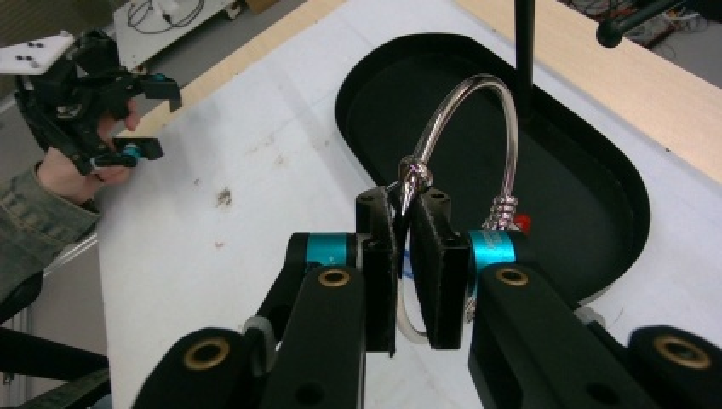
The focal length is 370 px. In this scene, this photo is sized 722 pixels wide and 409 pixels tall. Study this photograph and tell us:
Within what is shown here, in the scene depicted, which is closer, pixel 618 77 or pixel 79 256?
pixel 618 77

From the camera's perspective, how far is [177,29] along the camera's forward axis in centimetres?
179.1

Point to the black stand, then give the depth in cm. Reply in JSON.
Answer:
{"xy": [520, 51], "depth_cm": 26.0}

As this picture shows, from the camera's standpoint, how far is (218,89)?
0.500m

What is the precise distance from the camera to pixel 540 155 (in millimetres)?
300

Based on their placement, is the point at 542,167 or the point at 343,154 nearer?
the point at 542,167

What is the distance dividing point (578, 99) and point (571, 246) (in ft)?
0.459

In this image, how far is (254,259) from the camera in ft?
1.160

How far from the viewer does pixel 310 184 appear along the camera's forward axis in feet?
1.219

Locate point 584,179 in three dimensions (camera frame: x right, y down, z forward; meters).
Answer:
(0.170, -0.018, 0.280)

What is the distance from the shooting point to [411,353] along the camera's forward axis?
0.889 feet

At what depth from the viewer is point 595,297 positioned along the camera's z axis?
0.232m

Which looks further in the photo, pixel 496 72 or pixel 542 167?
pixel 496 72

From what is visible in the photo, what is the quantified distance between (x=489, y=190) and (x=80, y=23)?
2.718 meters

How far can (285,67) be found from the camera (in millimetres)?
473

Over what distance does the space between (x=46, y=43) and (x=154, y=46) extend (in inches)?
66.52

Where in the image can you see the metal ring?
(477,109)

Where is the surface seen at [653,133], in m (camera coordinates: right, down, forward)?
(0.237, -0.057, 0.298)

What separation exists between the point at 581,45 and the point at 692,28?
1.004 meters
